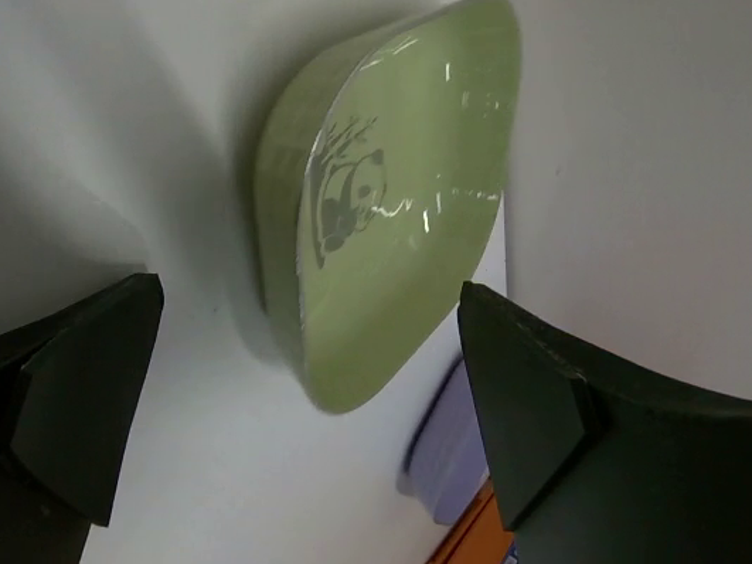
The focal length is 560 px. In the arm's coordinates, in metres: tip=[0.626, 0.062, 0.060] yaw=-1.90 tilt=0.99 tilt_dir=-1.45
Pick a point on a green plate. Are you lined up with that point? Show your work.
Green plate: pixel (381, 166)
Going straight down, the gripper lands at: (285, 282)
Error right in the image ≈ 0.090 m
Error up in the image ≈ -0.002 m
Image right, in the arm's axes = (cos(yaw), sin(yaw)) = (cos(-1.90), sin(-1.90)) = (-0.323, -0.946)
Image up, in the arm's axes = (-sin(yaw), cos(yaw)) = (0.946, -0.323)
Move = error right × image right + error up × image up = 0.090 × (-0.323, -0.946) + (-0.002) × (0.946, -0.323) = (-0.031, -0.084) m
Target = tip + move = (0.626, 0.062) + (-0.031, -0.084) = (0.595, -0.022) m
Length of the move = √((-0.031)² + (-0.084)²) = 0.090 m
Lined up (within 0.02 m)? 0.090 ≥ 0.02, so no
